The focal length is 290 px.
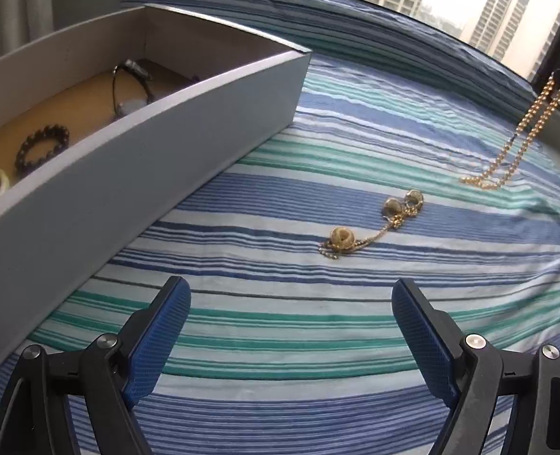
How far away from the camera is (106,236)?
0.182 meters

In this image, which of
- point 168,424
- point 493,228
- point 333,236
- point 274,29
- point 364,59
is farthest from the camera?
point 364,59

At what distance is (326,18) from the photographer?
0.495 m

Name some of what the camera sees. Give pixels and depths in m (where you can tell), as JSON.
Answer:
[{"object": "wristwatch", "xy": [128, 88], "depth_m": 0.334}, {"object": "open white cardboard box", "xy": [112, 173], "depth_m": 0.155}, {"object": "gold bead necklace", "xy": [525, 135]}, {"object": "blue-and-green striped bedspread", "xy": [340, 363], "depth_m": 0.188}, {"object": "dark bead bracelet", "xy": [43, 142]}]

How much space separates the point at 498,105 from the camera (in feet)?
1.962

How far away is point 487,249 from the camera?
11.19 inches

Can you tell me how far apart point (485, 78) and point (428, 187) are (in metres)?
0.541

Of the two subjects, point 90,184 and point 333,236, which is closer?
point 90,184

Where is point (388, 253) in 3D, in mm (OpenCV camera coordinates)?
(99, 25, 255)

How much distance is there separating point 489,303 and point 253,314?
235 millimetres

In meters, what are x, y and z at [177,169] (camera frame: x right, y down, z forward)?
(-0.079, -0.044, 0.213)

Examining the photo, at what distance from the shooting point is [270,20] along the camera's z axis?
495 mm

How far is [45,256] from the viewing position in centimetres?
13.5

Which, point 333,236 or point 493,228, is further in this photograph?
point 493,228

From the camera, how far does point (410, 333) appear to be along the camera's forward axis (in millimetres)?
95

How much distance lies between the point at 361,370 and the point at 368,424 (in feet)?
0.137

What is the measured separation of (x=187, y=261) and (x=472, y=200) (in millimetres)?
358

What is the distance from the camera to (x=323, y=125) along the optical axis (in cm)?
36.0
